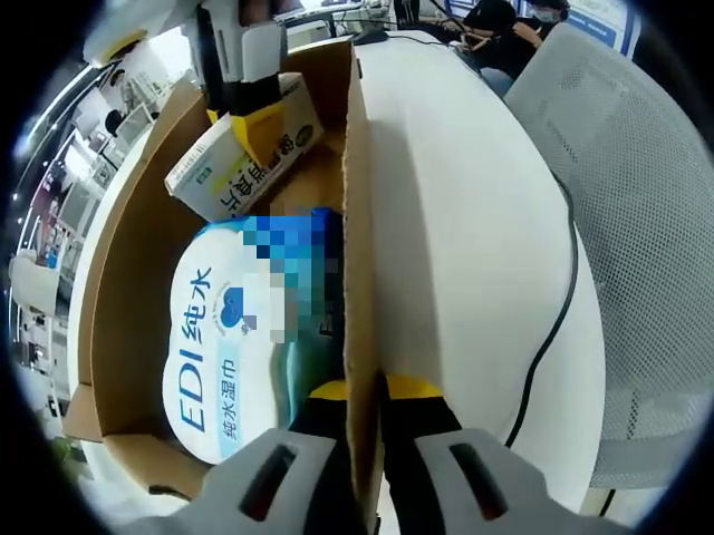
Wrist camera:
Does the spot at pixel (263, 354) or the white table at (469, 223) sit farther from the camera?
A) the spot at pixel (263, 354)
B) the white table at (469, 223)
B)

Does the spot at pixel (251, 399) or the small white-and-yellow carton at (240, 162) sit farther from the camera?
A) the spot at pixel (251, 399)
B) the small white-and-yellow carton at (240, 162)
B)

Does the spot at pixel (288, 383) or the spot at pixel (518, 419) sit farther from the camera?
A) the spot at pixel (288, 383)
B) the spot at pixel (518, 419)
B)

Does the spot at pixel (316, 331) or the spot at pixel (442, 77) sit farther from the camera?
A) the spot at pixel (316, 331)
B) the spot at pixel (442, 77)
B)

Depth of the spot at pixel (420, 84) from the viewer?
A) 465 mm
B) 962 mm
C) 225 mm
C)

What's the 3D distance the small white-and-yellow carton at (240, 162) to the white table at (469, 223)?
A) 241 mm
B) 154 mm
B)

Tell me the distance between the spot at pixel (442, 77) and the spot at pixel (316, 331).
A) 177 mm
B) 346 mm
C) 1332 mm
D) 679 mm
B)

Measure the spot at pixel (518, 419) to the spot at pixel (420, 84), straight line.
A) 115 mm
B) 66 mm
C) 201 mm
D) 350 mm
D)

